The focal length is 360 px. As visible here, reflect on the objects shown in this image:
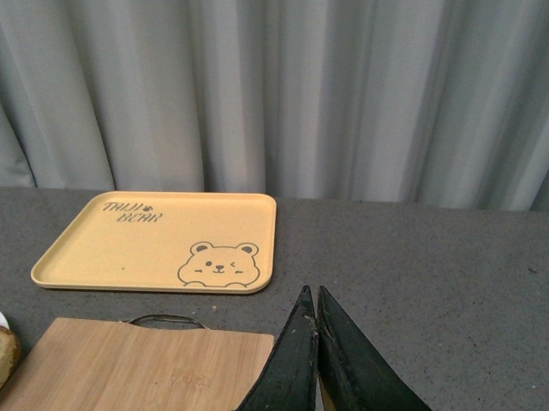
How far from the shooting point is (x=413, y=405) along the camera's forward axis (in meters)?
0.060

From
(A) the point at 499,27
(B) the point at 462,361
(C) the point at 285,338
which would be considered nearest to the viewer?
(C) the point at 285,338

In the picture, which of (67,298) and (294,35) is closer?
(67,298)

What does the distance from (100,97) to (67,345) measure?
396 mm

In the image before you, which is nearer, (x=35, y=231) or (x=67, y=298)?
(x=67, y=298)

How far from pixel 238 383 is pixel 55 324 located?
0.218 m

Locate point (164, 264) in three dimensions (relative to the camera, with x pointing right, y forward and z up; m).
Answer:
(-0.149, 0.487, -0.079)

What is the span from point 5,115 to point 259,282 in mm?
532

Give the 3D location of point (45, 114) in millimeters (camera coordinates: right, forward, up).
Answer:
(-362, 573, 145)

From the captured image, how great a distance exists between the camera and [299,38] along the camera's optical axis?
53.6cm

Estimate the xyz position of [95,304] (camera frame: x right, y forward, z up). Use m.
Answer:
(-0.216, 0.430, -0.119)

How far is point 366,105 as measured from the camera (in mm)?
591

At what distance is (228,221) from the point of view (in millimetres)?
576

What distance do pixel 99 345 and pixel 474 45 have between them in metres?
0.624

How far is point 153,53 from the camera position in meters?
0.521

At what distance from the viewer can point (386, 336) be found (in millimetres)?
388

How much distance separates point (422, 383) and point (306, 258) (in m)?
0.212

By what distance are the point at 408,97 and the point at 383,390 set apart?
56.1cm

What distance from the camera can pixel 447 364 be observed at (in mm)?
360

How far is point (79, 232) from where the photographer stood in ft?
1.814

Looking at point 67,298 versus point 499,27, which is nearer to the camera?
point 67,298

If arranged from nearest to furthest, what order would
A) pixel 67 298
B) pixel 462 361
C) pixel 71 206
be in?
pixel 462 361 < pixel 67 298 < pixel 71 206

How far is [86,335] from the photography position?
1.218ft
